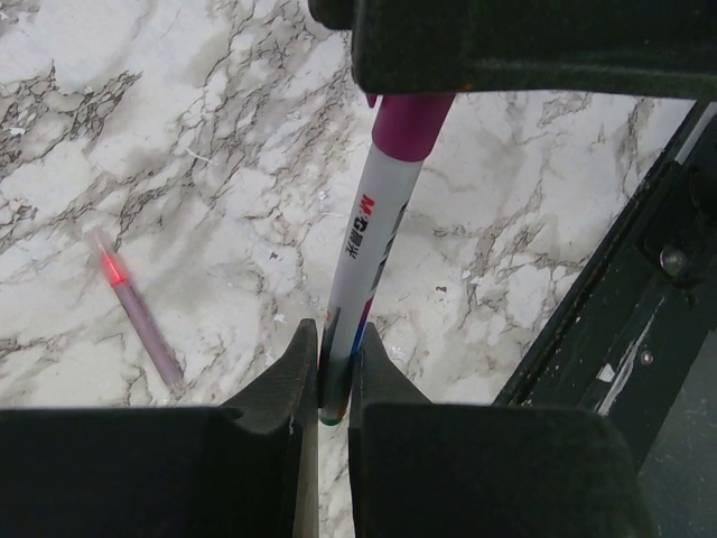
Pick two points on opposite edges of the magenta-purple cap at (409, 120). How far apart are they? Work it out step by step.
Real size ≈ 1.1 cm
Endpoints: (379, 107), (438, 132)
Apparent size = sqrt((438 - 379)^2 + (132 - 107)^2) = 64 px
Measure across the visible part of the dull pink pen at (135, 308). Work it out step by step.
Real size ≈ 12.4 cm
Endpoints: (92, 231), (178, 386)
Apparent size = sqrt((178 - 92)^2 + (386 - 231)^2) = 177 px
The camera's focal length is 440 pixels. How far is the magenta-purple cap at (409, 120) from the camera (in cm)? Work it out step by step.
Depth = focal length * real size / apparent size = 440 * 1.1 / 64 = 7.6 cm
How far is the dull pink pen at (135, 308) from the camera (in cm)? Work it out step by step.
Depth = focal length * real size / apparent size = 440 * 12.4 / 177 = 30.8 cm
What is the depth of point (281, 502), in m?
0.060
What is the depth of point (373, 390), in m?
0.086
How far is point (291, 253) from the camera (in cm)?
33.6
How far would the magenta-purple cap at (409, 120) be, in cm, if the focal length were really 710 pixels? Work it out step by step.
Depth = focal length * real size / apparent size = 710 * 1.1 / 64 = 12.2 cm
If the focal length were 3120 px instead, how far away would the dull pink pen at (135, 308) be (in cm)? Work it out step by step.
Depth = focal length * real size / apparent size = 3120 * 12.4 / 177 = 218.6 cm
